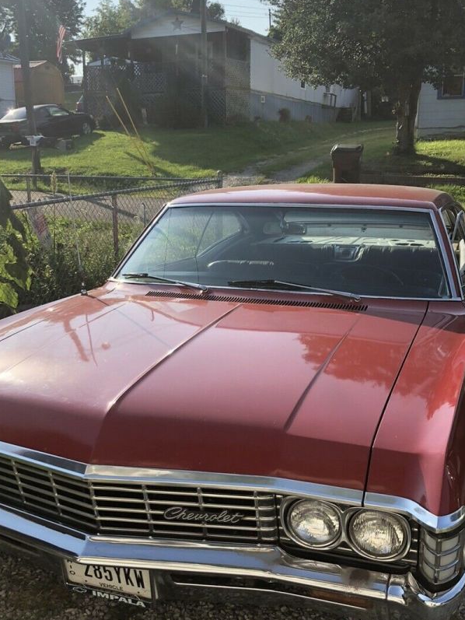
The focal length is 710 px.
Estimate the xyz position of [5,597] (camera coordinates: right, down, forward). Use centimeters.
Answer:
(-92, 117, 282)

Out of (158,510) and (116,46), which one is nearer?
(158,510)

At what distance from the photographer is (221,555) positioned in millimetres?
2178

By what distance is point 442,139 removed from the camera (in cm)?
2280

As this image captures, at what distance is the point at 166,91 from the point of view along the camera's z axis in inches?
1087

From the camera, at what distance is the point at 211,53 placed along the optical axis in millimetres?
29864

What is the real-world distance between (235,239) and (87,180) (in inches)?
516

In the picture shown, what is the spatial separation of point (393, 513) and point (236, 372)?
76 cm

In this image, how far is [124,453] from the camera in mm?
2200

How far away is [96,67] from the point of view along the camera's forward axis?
98.8 ft

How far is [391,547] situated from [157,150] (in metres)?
21.3

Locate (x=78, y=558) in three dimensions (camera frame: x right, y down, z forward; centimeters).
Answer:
(-49, 79, 223)

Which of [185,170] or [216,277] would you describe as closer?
[216,277]

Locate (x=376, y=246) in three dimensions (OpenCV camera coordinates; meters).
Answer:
(0.74, -0.32, 3.70)

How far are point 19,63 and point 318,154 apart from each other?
68.0 ft

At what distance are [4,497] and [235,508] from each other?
2.85ft

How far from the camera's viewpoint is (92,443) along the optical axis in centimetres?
223

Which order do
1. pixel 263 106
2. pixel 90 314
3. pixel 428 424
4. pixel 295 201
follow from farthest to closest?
pixel 263 106, pixel 295 201, pixel 90 314, pixel 428 424

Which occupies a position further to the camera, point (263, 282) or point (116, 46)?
point (116, 46)

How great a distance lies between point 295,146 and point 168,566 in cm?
2514

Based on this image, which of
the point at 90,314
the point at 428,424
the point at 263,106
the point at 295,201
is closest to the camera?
the point at 428,424

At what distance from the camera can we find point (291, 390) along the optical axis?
240 centimetres

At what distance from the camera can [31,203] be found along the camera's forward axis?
6278mm
